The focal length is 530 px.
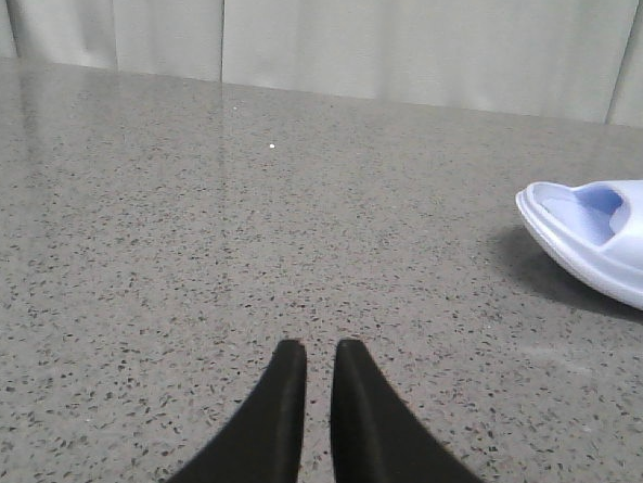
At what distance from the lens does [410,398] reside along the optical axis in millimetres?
212

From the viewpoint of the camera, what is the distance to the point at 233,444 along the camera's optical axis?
0.07m

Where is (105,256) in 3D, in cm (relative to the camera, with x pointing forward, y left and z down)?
(28.0, 11.2, 0.8)

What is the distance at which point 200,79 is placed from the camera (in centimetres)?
62.2

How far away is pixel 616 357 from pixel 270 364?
20.6 centimetres

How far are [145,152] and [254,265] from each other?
7.07 inches

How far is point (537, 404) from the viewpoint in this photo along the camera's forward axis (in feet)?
0.71

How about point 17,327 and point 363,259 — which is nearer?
point 17,327

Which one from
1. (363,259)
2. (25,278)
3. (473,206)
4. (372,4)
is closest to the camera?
(25,278)

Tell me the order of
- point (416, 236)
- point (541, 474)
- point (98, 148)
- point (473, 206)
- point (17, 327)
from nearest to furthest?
point (541, 474), point (17, 327), point (416, 236), point (473, 206), point (98, 148)

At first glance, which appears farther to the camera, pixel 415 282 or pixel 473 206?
pixel 473 206

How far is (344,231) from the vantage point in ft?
1.07

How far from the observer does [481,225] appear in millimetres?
350

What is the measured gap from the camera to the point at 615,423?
0.691 ft

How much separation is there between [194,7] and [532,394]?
1.755 ft

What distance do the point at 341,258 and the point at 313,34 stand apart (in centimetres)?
37.5

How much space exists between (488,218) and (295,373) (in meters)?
0.29

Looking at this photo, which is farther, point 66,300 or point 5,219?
point 5,219

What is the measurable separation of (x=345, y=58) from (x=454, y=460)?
0.58 m

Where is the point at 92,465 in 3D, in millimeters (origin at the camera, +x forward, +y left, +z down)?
(175, 73, 71)

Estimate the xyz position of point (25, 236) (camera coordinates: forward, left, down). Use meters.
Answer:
(0.290, 0.159, -0.003)

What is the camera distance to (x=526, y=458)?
0.633 ft

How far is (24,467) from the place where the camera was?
0.563 ft
